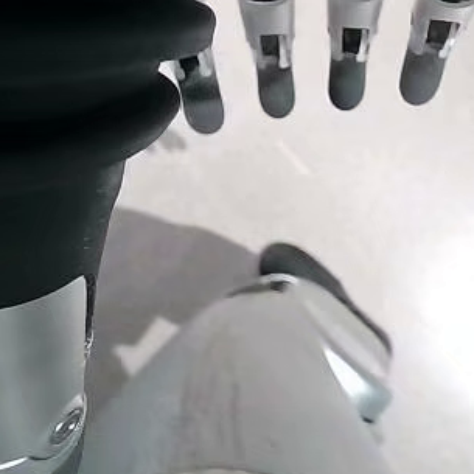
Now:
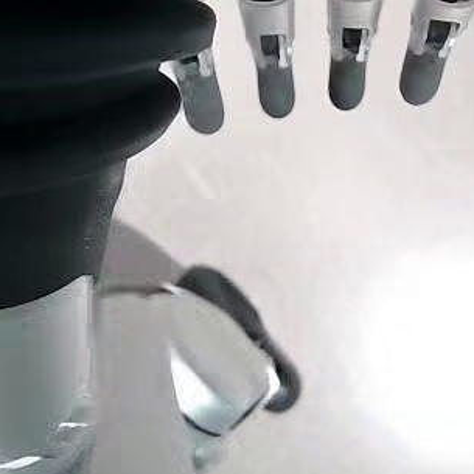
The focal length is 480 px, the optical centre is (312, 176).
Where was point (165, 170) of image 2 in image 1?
[230, 157]
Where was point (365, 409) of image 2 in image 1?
[457, 362]
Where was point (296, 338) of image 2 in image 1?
[378, 301]
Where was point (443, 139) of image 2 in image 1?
out of view
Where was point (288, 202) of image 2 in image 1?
[352, 172]
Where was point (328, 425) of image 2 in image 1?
[422, 380]
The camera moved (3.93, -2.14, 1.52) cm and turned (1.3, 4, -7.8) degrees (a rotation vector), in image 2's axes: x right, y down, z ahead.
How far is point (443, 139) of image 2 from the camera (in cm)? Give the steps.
Match in image 1: out of view, so can't triangulate
Depth by eye ≈ 64.9 cm
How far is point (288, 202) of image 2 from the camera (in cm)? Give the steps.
Match in image 1: (352, 172)
Lens distortion: small
With the camera's turn undone = (352, 172) rotated by (-1.3, -4, 7.8) degrees = (318, 186)
Shift in x = 318 − 288 = 30 px
Pixels from centre = 318 − 312 = 6 px
Depth = (focal length × move right − pixels from centre × move ahead) / shift = (480 × 3.93 − 6 × 1.52) / 30 = (1886.4 − 9.12) / 30 = 1877.28 / 30 = 62.6 cm
